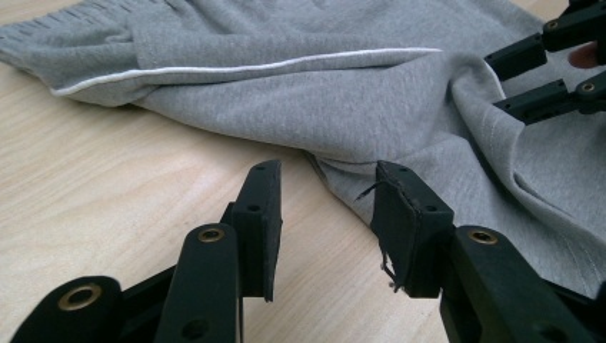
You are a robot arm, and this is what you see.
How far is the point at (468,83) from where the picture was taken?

208 mm

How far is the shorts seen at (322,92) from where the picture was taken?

165 mm

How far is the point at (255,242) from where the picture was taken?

76 mm

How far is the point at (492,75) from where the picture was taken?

210 mm

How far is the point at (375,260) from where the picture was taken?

154 mm

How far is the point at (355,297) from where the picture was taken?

145 mm

